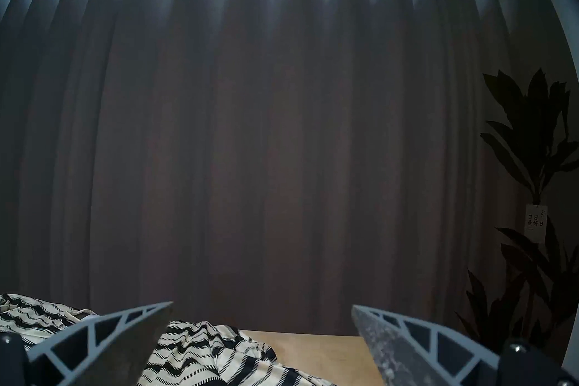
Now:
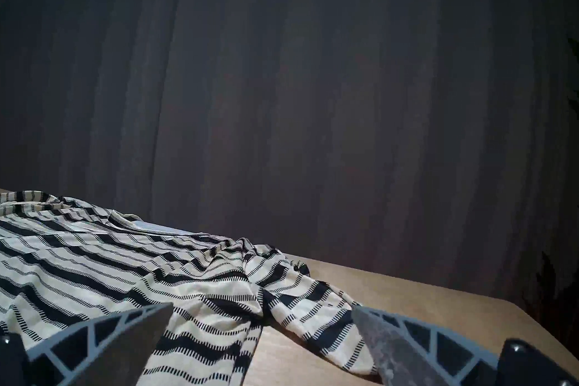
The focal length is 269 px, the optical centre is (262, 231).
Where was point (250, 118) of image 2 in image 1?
[188, 181]
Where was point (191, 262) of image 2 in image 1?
[163, 367]
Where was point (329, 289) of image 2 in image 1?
[299, 375]
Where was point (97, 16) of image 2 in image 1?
[23, 78]
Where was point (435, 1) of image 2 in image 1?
[351, 60]
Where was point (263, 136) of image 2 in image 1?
[203, 198]
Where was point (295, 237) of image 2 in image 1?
[244, 291]
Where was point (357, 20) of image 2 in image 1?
[281, 85]
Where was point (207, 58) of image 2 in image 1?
[140, 123]
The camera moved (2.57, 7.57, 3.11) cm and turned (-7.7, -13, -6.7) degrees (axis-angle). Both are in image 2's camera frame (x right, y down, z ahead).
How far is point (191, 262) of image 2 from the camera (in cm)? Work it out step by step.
Same point in image 1: (163, 367)
Lens distortion: too large to triangulate
Depth by eye: about 32.7 cm
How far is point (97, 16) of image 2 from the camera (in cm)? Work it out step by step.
Same point in image 1: (23, 78)
Lens distortion: too large to triangulate
Depth by eye: about 105.7 cm
